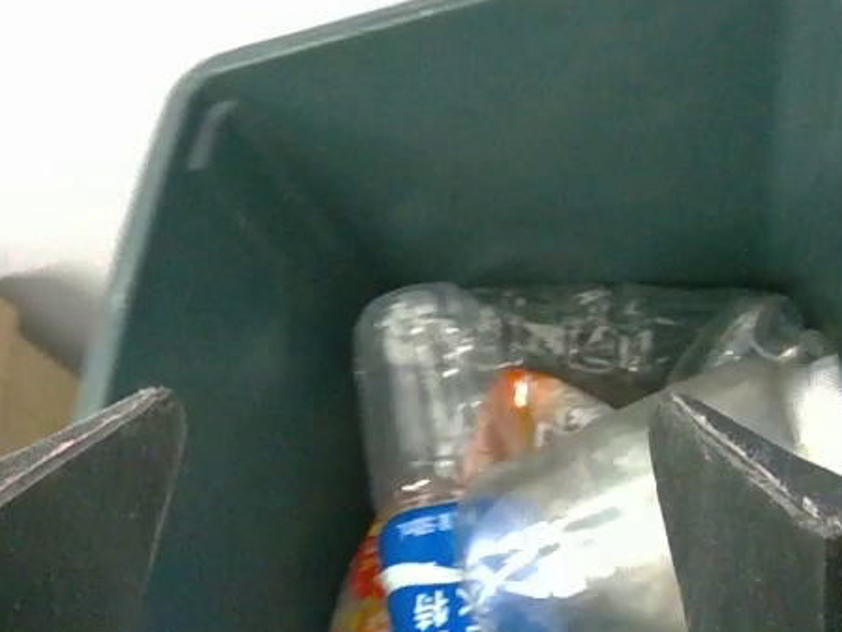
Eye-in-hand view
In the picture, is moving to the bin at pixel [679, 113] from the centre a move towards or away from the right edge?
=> towards
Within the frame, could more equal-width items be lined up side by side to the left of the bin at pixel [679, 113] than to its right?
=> yes
